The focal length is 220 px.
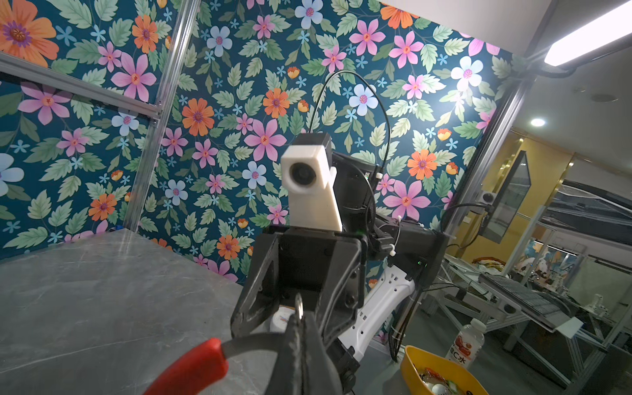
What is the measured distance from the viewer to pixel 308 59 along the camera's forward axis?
70.2 cm

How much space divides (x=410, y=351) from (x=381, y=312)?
13.48 inches

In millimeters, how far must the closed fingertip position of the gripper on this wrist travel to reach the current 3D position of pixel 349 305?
101

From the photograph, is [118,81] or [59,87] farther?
[118,81]

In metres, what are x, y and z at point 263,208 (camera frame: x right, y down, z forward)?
(-0.141, 0.027, 0.781)

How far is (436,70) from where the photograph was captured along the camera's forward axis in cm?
66.3

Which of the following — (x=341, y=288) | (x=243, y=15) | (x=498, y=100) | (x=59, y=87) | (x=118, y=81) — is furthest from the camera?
(x=243, y=15)

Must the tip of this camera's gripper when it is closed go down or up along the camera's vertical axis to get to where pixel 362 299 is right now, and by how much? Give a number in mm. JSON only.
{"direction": "down", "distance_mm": 39}

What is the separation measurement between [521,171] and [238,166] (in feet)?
2.642

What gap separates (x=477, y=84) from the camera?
0.655m

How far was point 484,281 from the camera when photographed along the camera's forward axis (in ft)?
1.805

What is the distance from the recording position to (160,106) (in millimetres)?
746

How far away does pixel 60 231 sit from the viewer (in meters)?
0.607

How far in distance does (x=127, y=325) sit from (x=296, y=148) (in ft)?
1.816

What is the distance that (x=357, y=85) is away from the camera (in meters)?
0.693

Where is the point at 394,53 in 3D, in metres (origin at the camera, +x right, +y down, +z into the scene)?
(0.279, -0.418, 0.671)

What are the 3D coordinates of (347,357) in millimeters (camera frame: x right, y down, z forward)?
(85, 284, 426)

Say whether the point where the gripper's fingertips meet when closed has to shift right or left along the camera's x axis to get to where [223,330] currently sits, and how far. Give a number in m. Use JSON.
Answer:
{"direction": "left", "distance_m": 0.200}

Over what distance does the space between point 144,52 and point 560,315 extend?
132.7 cm

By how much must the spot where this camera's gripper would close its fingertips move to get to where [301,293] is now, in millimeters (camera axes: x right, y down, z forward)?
(-1, 31, 112)

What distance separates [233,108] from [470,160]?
777mm

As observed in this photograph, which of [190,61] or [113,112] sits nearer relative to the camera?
[113,112]

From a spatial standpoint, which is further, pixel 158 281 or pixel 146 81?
pixel 146 81

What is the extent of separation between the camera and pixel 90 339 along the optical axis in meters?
0.417

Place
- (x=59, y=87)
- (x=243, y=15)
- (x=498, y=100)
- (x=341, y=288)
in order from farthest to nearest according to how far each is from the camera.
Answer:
(x=243, y=15) → (x=498, y=100) → (x=59, y=87) → (x=341, y=288)

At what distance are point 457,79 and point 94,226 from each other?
47.37 inches

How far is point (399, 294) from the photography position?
1.545ft
